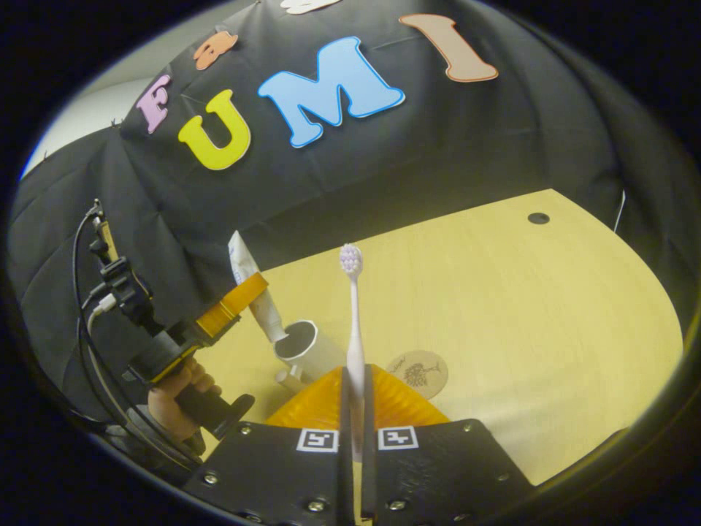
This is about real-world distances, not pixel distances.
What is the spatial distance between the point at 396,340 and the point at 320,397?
0.939ft

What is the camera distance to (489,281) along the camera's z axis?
14.45 inches

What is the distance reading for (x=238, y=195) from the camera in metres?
0.76

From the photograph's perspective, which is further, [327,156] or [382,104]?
[327,156]

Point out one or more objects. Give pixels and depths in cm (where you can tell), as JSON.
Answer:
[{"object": "desk", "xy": [508, 306], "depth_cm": 30.4}, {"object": "toothpaste", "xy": [266, 318]}, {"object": "toothbrush", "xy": [353, 321]}, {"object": "cup", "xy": [303, 349]}]

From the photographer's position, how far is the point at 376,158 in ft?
1.86

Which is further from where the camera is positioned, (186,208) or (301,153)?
(186,208)

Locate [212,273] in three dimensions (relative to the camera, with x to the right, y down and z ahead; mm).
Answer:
(-703, 56, 1055)

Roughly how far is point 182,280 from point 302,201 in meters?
0.79

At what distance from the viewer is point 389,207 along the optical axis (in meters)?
0.66

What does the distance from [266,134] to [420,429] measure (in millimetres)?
797

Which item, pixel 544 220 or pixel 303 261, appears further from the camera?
pixel 303 261

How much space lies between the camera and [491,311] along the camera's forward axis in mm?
315

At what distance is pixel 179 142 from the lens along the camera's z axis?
2.086 feet

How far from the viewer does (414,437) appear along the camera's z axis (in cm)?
5.9

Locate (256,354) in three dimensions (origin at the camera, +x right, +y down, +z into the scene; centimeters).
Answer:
(-22.0, 24.0, 47.9)

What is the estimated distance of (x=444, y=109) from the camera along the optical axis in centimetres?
41.8

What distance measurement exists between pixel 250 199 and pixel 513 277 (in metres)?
0.82
